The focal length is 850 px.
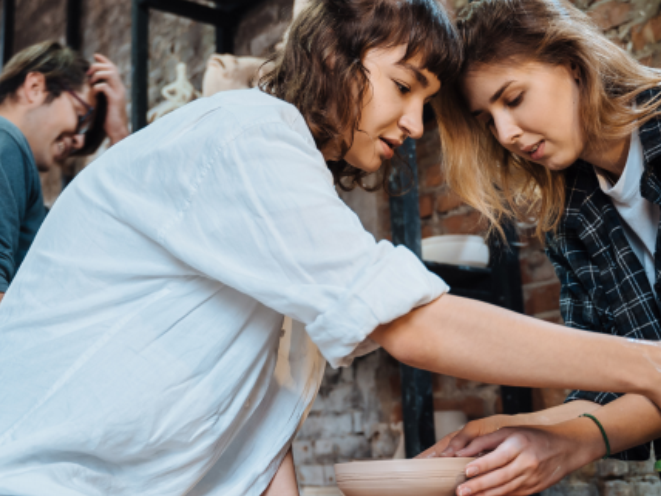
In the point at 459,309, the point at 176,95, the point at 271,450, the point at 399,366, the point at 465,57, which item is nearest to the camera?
the point at 459,309

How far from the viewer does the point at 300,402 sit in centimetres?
141

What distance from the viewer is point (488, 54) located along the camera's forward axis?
1647mm

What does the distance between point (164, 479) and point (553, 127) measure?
38.6 inches

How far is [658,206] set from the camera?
5.10 feet

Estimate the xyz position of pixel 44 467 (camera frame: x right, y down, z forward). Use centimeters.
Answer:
(-35, 27, 101)

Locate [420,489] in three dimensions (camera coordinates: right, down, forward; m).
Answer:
(0.12, 0.33, 1.17)

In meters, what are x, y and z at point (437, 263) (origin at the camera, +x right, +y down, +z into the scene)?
(0.28, 0.04, 2.23)

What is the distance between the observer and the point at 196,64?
3785mm

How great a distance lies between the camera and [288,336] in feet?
4.82

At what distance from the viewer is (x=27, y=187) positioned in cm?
195

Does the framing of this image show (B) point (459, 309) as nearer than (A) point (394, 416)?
Yes

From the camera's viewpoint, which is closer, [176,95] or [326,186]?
[326,186]

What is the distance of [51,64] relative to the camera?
234cm

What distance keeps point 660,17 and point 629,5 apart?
98 millimetres

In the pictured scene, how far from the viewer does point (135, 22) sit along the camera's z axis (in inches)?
129

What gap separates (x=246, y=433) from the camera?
136 cm

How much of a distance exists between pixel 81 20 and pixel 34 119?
275cm

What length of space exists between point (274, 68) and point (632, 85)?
670mm

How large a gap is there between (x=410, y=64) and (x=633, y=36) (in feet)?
3.58

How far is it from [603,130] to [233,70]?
148 centimetres

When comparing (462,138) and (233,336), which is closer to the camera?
(233,336)

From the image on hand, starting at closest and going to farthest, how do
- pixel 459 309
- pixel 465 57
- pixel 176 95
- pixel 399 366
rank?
1. pixel 459 309
2. pixel 465 57
3. pixel 399 366
4. pixel 176 95
